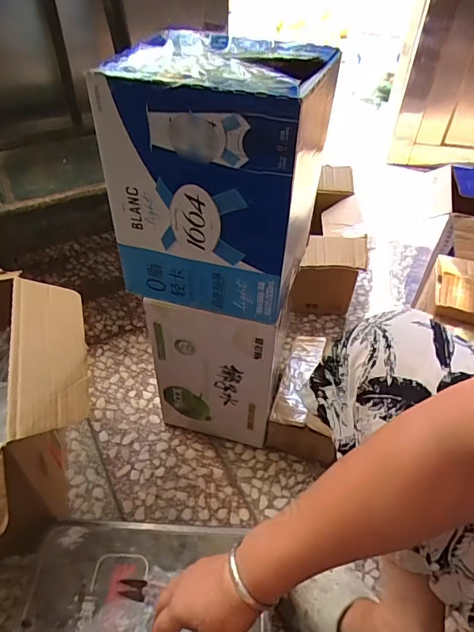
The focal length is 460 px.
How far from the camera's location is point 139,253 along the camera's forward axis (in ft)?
1.799

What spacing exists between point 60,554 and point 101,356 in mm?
412

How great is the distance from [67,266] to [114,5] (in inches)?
22.15

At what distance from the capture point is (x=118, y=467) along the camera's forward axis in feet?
2.487

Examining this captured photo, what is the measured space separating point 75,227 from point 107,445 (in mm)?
385

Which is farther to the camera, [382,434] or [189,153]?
[189,153]

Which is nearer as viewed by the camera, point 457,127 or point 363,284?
point 363,284

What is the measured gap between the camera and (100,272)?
1.106 metres

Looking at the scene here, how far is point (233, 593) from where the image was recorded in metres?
0.382

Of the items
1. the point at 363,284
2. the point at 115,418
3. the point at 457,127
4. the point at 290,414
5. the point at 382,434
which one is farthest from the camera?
the point at 457,127

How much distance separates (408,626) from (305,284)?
1.897 ft

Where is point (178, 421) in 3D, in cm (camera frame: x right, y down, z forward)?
(-10.2, 18.5, 80.1)

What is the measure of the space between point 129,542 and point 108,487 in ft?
0.539

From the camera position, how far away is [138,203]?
1.636ft

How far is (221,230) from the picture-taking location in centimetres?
49.3

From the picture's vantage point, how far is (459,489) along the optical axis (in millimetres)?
298

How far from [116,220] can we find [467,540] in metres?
0.460

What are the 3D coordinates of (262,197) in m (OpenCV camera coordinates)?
(0.026, -0.117, 0.453)

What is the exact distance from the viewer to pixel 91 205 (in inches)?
31.27

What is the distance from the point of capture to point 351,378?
430mm

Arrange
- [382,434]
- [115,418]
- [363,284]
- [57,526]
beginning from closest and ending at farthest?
[382,434]
[57,526]
[115,418]
[363,284]

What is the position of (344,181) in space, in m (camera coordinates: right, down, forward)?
(0.226, -0.285, 0.964)

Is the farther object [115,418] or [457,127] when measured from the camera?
[457,127]
